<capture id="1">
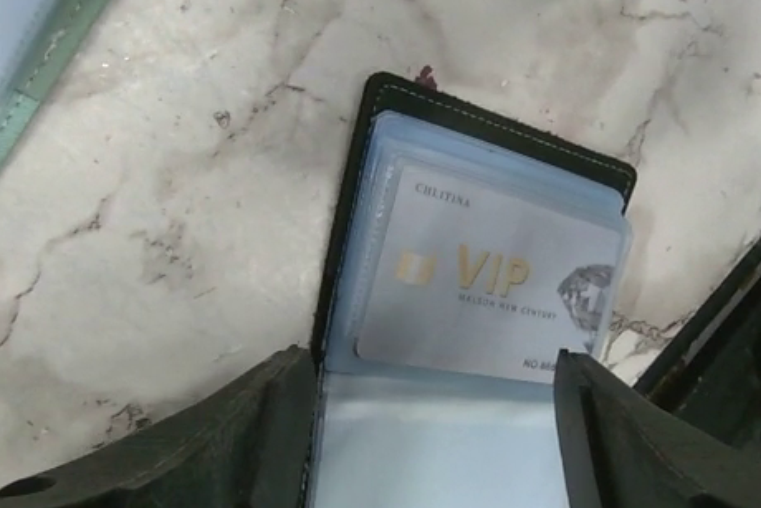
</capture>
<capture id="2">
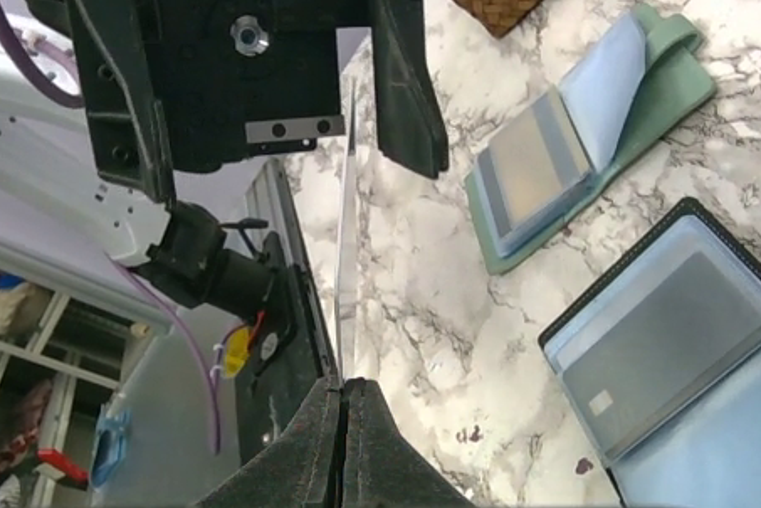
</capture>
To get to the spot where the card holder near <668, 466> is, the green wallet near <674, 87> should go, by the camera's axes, 0.039 m left, 0.177 m down and 0.079 m back.
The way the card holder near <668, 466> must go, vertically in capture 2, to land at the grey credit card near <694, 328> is up.
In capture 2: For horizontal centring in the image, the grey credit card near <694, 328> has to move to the left.
